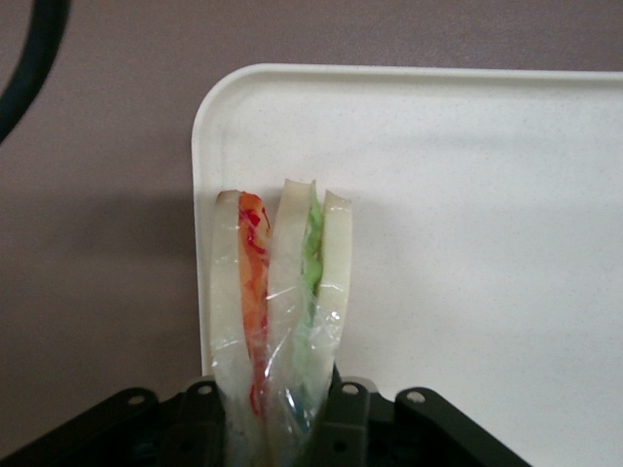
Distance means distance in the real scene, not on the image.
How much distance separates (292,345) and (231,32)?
138 millimetres

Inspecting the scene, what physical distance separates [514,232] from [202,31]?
6.79 inches

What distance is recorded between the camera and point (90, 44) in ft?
0.555

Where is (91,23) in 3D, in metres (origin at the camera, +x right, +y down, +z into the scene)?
(-0.099, -0.096, 0.167)

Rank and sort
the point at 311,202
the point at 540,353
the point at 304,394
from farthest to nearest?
the point at 540,353, the point at 311,202, the point at 304,394

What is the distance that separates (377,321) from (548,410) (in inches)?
4.23

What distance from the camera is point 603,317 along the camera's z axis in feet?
0.627

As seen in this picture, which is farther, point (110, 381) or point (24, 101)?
point (110, 381)

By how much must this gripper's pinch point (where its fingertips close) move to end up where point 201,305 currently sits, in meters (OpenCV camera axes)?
(-0.044, -0.019, 0.025)

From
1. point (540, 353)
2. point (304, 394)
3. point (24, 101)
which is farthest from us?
point (540, 353)

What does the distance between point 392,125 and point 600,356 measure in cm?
16.2

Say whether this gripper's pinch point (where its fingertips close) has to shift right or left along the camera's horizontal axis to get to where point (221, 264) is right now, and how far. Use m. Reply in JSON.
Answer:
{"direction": "left", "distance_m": 0.019}

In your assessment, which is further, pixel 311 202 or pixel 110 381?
pixel 110 381

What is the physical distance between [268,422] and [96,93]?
6.39 inches

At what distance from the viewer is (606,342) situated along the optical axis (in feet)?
0.637

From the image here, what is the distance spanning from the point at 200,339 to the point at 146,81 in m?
0.129

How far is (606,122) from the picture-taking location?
17.1 centimetres

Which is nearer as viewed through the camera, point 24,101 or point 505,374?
point 24,101

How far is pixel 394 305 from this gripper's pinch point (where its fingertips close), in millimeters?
63

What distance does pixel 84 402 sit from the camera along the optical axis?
208 millimetres

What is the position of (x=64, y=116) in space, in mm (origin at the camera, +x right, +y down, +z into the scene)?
(-117, -57, 176)

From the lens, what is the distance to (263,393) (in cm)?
11.1

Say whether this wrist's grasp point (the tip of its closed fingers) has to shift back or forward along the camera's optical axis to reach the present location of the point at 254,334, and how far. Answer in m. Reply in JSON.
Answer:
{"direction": "back", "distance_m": 0.045}

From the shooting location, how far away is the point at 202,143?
0.171 meters

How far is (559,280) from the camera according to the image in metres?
0.187

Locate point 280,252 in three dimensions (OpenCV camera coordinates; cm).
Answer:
(-1.2, 0.5, 13.1)

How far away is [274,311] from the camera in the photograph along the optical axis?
121 mm
